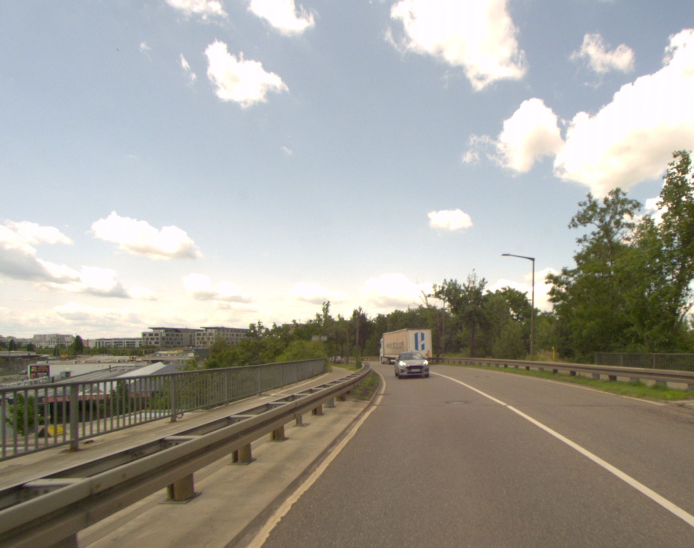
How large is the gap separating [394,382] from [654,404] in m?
13.8

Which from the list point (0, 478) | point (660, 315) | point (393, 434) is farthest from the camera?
point (660, 315)

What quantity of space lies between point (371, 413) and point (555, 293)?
51.1 ft

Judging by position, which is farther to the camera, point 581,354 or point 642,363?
point 581,354

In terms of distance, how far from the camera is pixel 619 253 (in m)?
18.5

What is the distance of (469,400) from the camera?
12.0m

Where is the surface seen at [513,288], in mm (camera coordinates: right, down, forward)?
(27480, 1844, 64332)

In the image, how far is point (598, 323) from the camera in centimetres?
1835

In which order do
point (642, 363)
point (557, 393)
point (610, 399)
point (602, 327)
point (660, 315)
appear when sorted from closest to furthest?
point (610, 399)
point (557, 393)
point (660, 315)
point (642, 363)
point (602, 327)

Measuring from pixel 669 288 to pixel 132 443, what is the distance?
648 inches

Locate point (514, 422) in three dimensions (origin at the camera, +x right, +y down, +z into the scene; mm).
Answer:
(3553, 3115, 7856)

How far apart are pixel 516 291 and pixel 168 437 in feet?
195

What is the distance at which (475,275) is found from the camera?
36096mm

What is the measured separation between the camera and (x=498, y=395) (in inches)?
501

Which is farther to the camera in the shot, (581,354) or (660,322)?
(581,354)

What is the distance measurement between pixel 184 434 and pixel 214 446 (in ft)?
11.7

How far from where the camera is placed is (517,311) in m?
58.6

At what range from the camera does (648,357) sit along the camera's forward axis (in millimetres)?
14688

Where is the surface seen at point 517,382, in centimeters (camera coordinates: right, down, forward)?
(747, 467, 1652)

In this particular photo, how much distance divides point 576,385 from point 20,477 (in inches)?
585

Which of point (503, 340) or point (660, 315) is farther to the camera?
point (503, 340)

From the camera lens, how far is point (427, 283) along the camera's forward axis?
4776 cm

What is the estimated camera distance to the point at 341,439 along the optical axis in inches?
294
